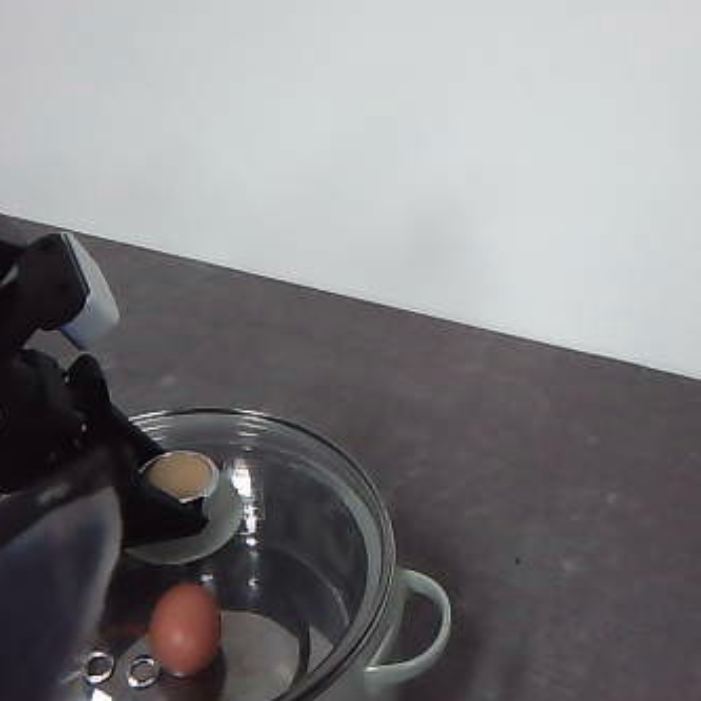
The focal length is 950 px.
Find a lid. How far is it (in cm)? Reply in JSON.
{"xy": [302, 573], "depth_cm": 61.5}
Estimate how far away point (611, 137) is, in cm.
83.3
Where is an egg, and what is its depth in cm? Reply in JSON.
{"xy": [186, 617], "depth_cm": 53.6}
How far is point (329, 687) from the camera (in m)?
0.480
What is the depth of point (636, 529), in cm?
75.5
